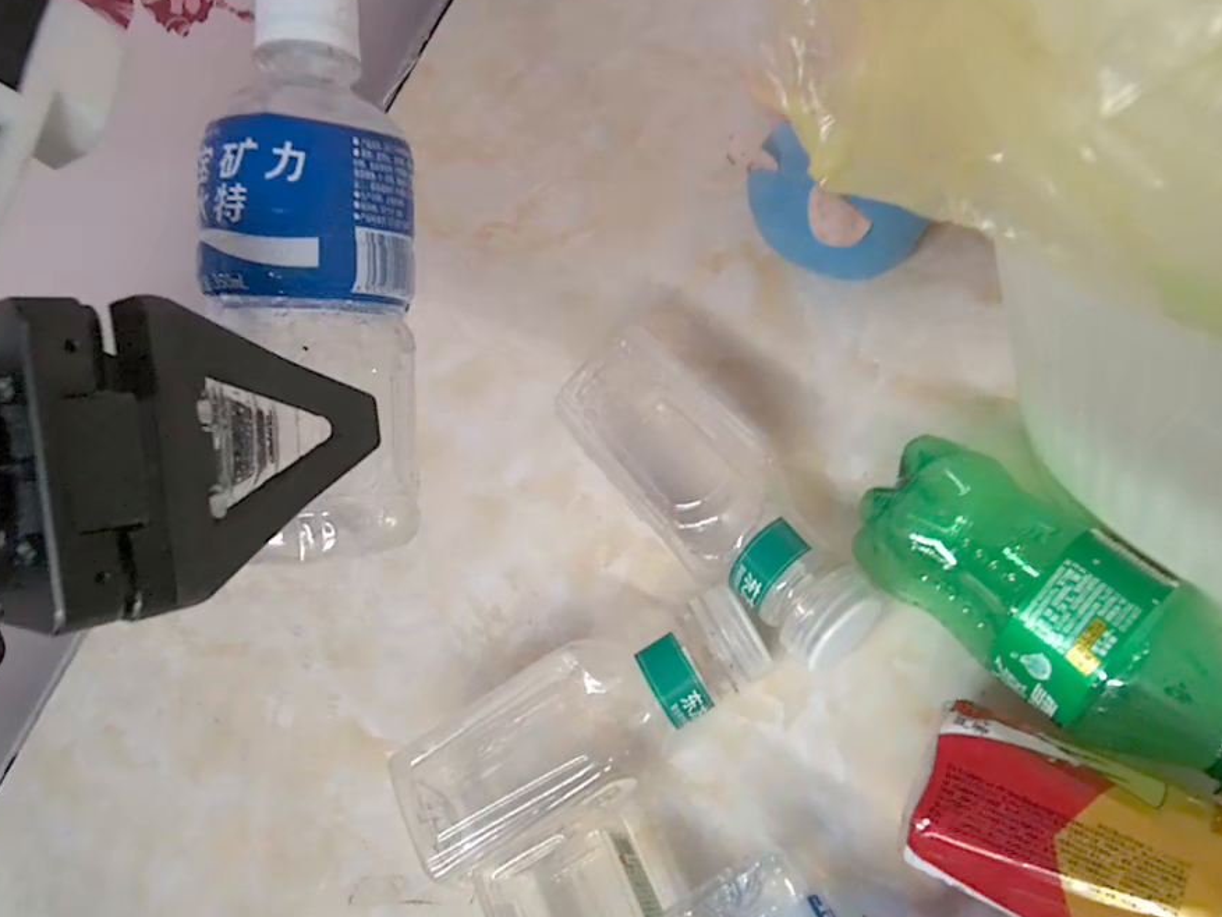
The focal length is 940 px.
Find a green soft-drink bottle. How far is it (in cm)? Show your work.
Position in the image: (1094, 634)
Endpoints: (1040, 709), (1152, 563)
Span in pixels = sqrt((1152 - 1040)^2 + (709 - 563)^2) = 184 px
True span: about 5.9 cm
Depth = focal length * true span / span in pixels = 940 * 5.9 / 184 = 30.1 cm
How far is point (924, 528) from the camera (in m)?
0.350
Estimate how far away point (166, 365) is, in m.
0.208
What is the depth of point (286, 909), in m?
0.468
